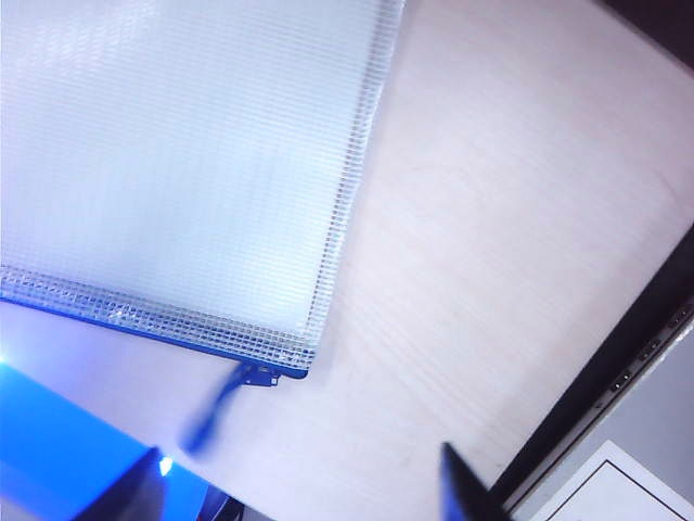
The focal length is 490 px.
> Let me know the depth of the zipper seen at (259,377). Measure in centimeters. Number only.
26.1
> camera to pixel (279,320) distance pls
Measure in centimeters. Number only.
25.8
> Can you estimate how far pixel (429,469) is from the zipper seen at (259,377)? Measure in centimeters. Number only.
10.6
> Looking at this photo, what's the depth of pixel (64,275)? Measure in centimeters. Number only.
25.5
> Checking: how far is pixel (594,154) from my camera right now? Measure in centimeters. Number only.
24.5
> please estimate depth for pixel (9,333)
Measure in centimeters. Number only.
26.1
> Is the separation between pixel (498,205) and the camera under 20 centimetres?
no
